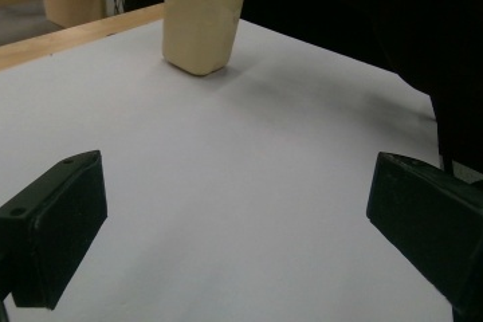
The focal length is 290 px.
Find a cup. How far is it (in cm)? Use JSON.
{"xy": [200, 35], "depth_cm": 36.8}
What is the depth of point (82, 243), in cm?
8.3
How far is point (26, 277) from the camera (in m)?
0.065
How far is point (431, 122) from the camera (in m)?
0.418
